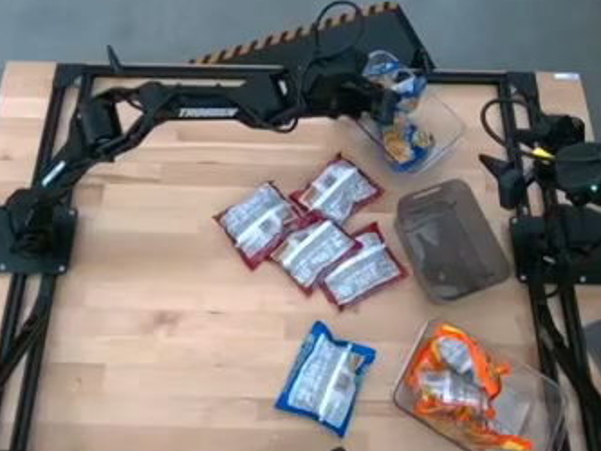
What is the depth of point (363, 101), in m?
0.937
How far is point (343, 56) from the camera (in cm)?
85.3
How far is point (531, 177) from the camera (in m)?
0.822
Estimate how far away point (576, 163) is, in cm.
70.9
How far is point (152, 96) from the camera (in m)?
0.767
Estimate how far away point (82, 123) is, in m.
0.774
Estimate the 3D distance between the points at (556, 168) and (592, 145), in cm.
9.0
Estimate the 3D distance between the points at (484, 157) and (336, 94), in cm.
24.8
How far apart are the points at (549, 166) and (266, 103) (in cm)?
40.9
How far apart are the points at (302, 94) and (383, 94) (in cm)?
12.7
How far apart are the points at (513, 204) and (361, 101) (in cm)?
28.3
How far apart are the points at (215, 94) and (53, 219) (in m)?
0.346
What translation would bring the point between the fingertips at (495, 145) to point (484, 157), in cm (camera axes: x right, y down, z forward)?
-2.7, 2.0, -2.7
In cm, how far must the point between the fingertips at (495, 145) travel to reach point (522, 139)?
4.3
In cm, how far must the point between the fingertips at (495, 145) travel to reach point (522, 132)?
4.4
